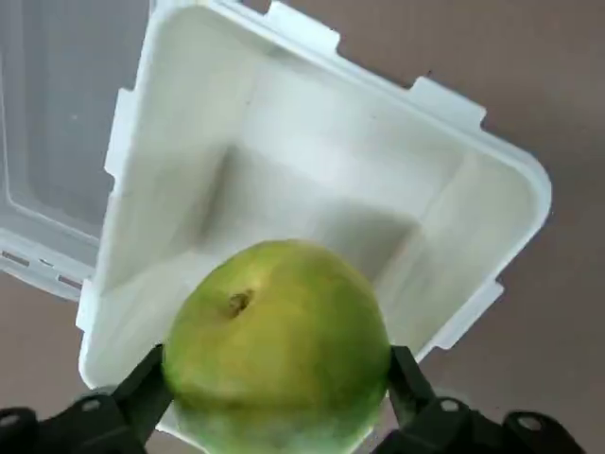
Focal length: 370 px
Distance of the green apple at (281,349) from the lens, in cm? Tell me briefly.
The green apple at (281,349) is at a depth of 11.0 cm.
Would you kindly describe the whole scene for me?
A black gripper is holding a round yellow-green fruit that looks like an apple over an open, empty white plastic container. A greyish, see-through-looking lid lies at the left, and everything rests on a plain brown surface.
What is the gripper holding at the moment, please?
A yellow-green apple-like fruit.
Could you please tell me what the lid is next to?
The lid is next to the open white plastic container, on its left side.
